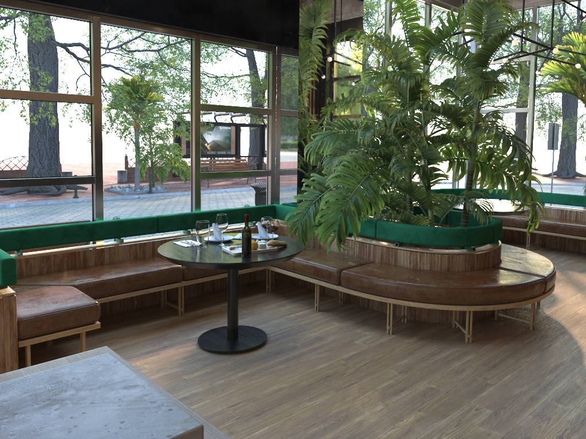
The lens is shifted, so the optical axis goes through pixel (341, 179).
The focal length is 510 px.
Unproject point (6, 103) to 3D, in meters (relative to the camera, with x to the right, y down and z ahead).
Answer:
(-2.63, -0.59, 3.98)

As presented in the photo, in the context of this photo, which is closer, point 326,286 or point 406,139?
point 326,286

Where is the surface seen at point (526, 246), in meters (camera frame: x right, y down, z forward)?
(2.77, 1.01, 7.60)

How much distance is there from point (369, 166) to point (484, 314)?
174cm

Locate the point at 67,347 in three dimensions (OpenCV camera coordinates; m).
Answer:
(-2.04, 1.26, 3.78)

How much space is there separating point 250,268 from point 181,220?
32.0 inches

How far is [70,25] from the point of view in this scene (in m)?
4.28

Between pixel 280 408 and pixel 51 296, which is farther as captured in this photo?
pixel 51 296

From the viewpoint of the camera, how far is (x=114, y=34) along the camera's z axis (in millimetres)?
4542

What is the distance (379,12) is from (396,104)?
2384 mm

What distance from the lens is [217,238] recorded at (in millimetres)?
4139

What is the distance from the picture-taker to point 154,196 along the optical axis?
491cm

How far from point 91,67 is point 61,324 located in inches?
89.1

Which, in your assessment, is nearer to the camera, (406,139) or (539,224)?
(406,139)

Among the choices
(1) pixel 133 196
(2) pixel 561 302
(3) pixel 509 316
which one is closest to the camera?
(3) pixel 509 316

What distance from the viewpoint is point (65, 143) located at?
14.2 feet

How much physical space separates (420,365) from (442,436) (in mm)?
865

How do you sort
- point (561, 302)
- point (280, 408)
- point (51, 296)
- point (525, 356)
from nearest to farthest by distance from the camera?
point (280, 408)
point (51, 296)
point (525, 356)
point (561, 302)

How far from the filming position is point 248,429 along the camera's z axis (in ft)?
9.06

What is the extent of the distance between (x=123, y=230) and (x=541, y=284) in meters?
3.63

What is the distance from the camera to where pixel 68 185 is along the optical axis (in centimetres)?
435

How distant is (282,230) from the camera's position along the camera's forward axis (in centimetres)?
566

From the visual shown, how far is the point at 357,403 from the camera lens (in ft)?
10.0
